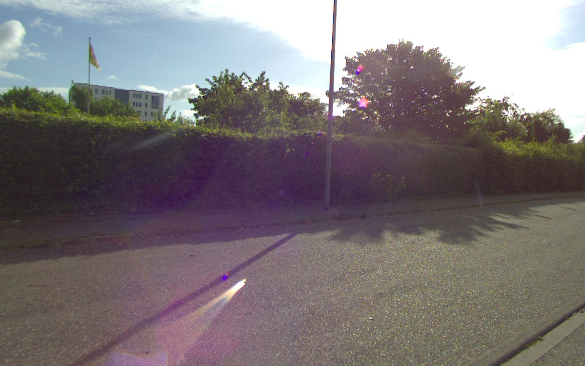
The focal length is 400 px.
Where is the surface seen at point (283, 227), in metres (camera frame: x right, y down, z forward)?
(-0.19, 0.89, 8.34)

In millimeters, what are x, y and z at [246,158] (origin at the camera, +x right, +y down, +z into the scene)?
(-1140, -594, 9886)

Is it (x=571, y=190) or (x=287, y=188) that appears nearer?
(x=287, y=188)

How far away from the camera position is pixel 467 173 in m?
17.2

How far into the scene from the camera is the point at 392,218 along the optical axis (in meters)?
10.3

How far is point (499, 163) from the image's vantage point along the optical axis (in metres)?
18.8

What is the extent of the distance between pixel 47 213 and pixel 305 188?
7.62 m

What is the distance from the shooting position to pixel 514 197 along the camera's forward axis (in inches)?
685

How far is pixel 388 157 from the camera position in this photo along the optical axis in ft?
44.2

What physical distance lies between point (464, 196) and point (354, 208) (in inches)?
304

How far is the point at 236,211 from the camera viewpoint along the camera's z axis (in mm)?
9271

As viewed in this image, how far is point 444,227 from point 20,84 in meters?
32.3

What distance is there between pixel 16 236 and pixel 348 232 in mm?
5707

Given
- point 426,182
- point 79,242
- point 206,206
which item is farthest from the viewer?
point 426,182

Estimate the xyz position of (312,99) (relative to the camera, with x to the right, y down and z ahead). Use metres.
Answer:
(2.24, -9.23, 45.86)

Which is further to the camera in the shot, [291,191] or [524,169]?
[524,169]

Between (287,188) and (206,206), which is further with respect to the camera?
(287,188)

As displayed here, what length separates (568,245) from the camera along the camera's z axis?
26.7 ft

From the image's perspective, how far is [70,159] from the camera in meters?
7.48

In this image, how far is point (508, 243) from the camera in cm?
796

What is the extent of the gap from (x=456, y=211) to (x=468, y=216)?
1.06 metres

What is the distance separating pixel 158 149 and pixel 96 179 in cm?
131

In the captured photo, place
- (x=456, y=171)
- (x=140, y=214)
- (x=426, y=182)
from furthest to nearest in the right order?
1. (x=456, y=171)
2. (x=426, y=182)
3. (x=140, y=214)
